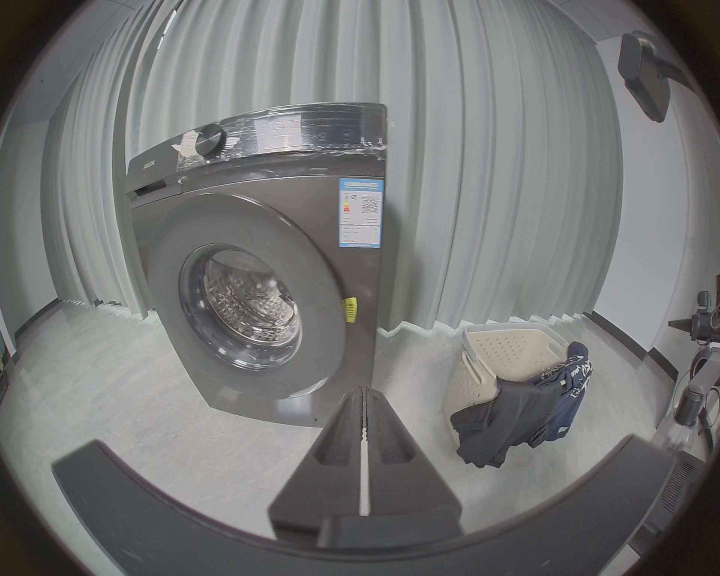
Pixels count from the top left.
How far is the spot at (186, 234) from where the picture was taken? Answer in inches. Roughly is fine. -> 11in.
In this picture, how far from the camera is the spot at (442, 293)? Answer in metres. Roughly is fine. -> 1.07m.
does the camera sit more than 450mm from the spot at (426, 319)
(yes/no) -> Yes.
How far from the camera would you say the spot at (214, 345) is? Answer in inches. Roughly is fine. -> 16in.
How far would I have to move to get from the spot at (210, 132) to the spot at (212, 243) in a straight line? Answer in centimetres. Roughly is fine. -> 20cm.
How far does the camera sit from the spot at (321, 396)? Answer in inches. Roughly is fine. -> 19in.
